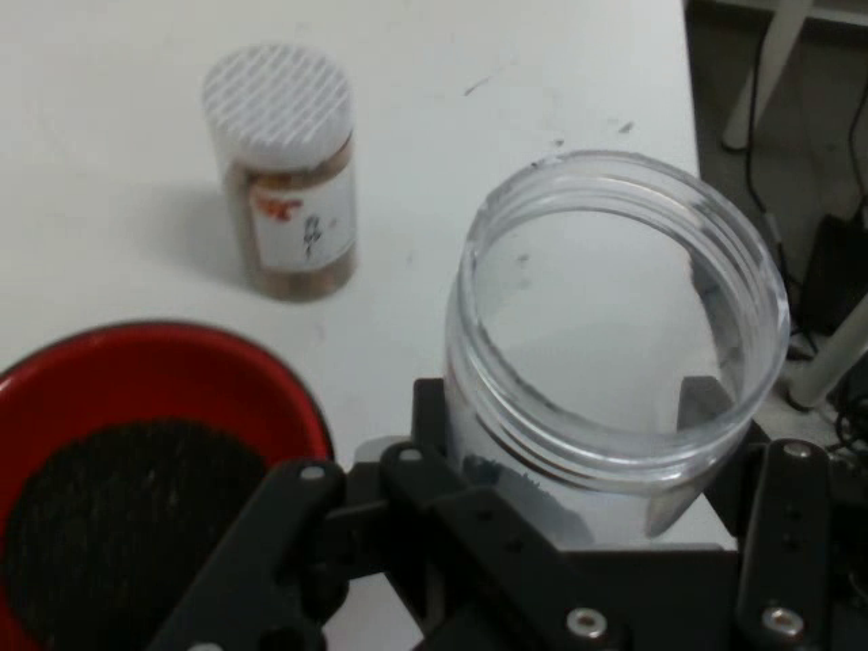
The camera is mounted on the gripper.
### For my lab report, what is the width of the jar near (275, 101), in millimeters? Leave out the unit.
60

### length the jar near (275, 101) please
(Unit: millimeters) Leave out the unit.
129

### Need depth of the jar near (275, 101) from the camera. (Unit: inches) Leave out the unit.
14.0

